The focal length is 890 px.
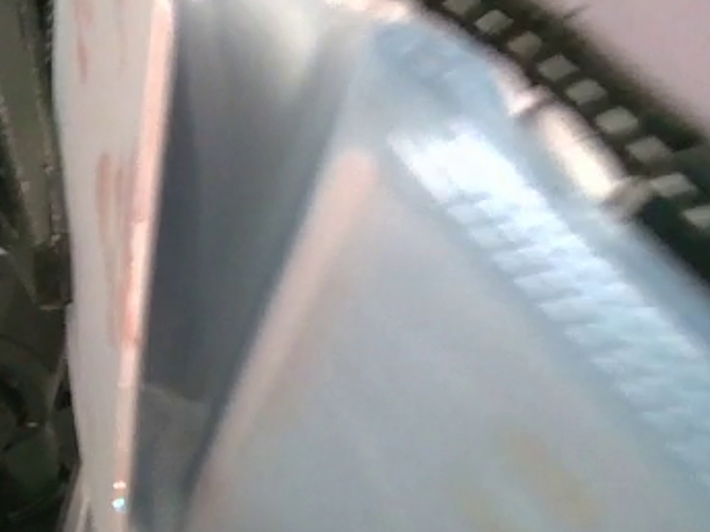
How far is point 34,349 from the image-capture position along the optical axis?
37.1cm

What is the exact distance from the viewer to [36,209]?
0.432 ft

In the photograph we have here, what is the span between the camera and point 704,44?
25.14 inches

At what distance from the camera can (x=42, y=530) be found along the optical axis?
43.6cm
